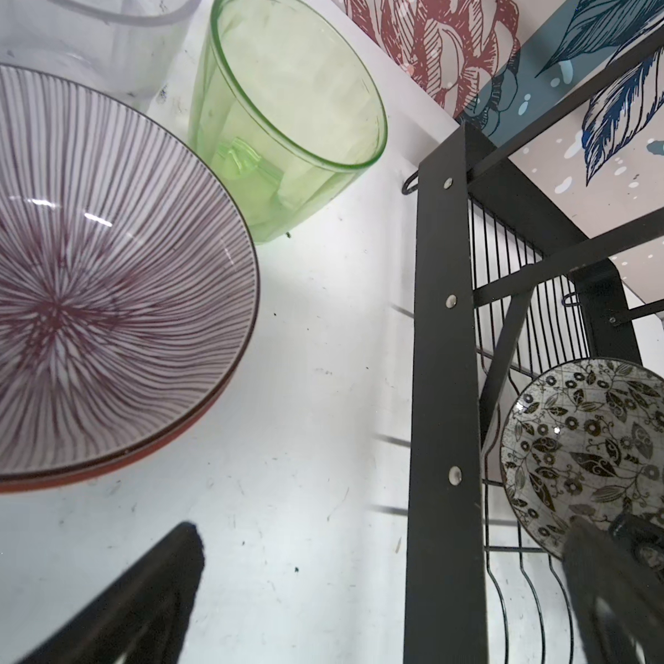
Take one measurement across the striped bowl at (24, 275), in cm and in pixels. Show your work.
Actual size ≈ 11.5 cm
Opposite edges: (55, 76), (55, 486)
Apparent size = 486 - 76 = 410 px
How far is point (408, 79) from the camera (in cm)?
40.4
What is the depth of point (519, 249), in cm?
40.6
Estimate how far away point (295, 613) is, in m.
0.18
